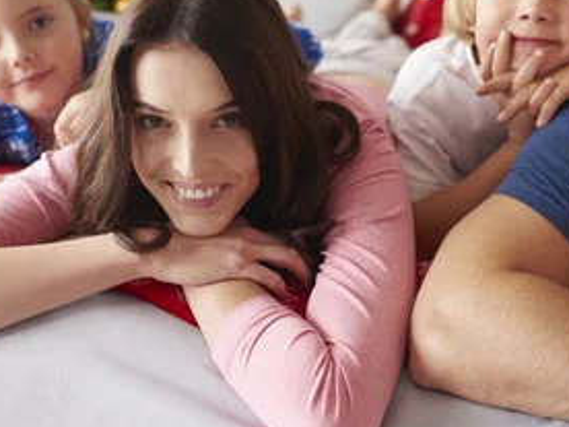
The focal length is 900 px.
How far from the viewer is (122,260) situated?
1200 mm

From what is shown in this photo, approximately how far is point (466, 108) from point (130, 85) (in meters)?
0.70

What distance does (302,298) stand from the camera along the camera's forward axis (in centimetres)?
124

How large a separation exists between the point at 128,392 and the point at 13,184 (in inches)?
16.2

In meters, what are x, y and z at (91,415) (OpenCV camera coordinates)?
(-0.23, 0.24, 1.12)

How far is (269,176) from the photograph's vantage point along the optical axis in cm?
130

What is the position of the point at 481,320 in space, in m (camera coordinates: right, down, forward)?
(0.24, 0.13, 1.10)

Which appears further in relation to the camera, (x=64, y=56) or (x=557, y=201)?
(x=64, y=56)

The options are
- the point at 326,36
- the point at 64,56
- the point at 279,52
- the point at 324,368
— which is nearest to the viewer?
the point at 324,368

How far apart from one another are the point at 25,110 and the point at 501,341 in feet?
3.68

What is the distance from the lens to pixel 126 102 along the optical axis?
1200mm

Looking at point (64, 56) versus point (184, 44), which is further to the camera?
point (64, 56)

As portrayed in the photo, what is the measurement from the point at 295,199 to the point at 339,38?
171 centimetres

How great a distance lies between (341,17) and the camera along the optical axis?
303 cm

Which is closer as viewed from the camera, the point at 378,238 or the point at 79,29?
the point at 378,238

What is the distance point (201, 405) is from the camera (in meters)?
1.11

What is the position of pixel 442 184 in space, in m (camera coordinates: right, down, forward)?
(0.28, -0.05, 1.60)

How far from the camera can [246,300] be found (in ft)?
3.84

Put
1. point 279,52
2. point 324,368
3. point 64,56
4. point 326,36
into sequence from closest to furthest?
1. point 324,368
2. point 279,52
3. point 64,56
4. point 326,36

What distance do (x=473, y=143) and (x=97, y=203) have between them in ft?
2.44

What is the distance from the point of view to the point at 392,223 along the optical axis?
1.25m

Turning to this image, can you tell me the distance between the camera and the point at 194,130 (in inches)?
46.3

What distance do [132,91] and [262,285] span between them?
31 centimetres
